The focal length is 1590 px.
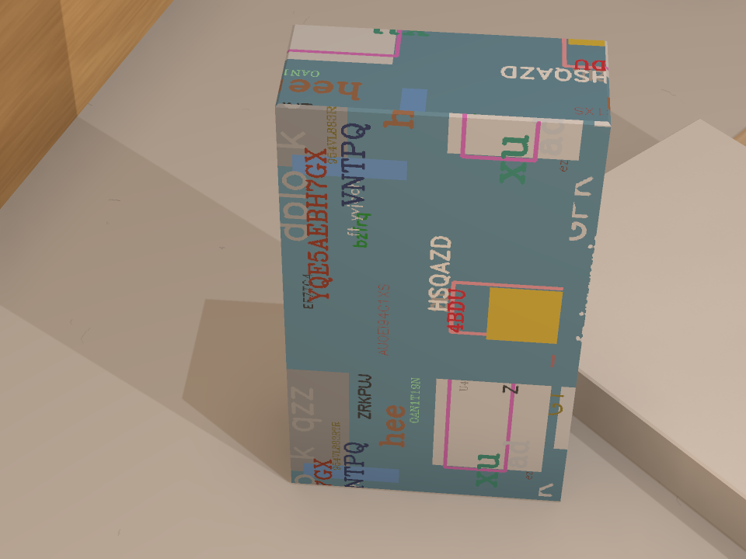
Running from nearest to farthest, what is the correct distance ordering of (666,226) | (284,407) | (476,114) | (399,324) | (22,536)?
(476,114)
(399,324)
(22,536)
(284,407)
(666,226)

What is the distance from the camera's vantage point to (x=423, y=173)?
451 millimetres

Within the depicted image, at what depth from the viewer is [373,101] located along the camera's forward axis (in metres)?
0.440

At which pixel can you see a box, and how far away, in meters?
(437, 254), 0.471 meters

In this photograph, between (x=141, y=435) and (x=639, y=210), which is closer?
(x=141, y=435)

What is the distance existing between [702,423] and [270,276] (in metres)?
0.183

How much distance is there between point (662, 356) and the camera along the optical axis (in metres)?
0.562

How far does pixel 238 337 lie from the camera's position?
0.601 metres

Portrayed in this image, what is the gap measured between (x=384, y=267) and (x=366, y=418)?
0.223 ft

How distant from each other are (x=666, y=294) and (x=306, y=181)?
0.185 meters

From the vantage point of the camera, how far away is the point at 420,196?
17.98 inches

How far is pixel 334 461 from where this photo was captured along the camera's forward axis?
0.538m

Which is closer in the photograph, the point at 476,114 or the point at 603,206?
the point at 476,114

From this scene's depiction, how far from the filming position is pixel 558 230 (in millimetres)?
461

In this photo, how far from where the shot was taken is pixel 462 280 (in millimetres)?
477

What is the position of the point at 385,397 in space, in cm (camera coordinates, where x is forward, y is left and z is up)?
(51.5, -0.4, -3.8)

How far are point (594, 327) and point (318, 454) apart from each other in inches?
4.44

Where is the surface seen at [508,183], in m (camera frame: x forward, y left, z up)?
(0.451, -0.038, 0.027)
